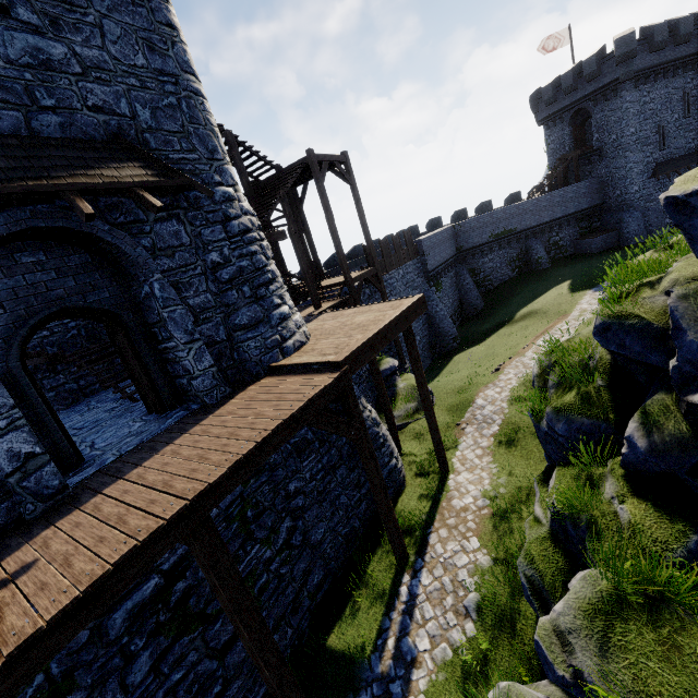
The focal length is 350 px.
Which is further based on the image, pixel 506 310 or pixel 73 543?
pixel 506 310

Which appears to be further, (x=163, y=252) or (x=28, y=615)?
(x=163, y=252)

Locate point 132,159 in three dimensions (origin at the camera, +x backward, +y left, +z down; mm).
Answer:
(-6863, 4257, -3721)

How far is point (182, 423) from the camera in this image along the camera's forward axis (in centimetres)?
732

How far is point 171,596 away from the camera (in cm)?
641

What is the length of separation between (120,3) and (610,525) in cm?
1338

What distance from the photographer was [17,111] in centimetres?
574

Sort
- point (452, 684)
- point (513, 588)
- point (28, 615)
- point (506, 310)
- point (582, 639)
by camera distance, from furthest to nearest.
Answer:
1. point (506, 310)
2. point (513, 588)
3. point (452, 684)
4. point (582, 639)
5. point (28, 615)

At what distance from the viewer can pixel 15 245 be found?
6.21 meters

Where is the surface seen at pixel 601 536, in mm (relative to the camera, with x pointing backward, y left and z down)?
(-4984, -3606, 2671)

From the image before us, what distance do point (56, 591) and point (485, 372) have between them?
61.2 feet

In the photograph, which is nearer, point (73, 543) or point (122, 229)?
point (73, 543)

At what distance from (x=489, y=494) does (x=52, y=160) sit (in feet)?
40.9

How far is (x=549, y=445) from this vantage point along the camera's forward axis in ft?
26.5

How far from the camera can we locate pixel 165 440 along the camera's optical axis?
6.76 meters

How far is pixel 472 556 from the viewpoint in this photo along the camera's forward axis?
855cm

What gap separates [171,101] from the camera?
7922 millimetres

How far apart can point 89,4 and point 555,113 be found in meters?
44.2

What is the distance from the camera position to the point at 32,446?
5395mm

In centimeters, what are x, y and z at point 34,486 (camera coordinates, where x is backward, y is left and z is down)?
(-538, 485, 213)

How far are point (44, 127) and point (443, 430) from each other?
49.6 feet

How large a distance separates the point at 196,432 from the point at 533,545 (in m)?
6.75

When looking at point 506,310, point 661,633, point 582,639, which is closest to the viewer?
point 661,633
